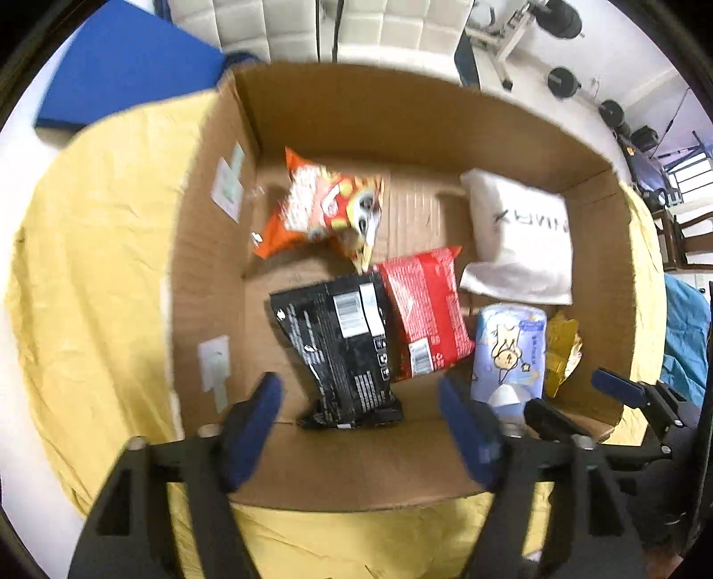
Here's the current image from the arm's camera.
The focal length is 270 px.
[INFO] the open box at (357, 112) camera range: 16.5 centimetres.
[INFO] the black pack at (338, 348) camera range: 19.2 centimetres.
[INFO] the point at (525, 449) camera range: 6.5 centimetres.
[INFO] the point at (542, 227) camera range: 17.8 centimetres.
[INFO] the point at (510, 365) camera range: 19.9 centimetres.
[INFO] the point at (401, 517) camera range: 21.3 centimetres.
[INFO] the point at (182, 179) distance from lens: 20.7 centimetres.
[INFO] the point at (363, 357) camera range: 19.3 centimetres.
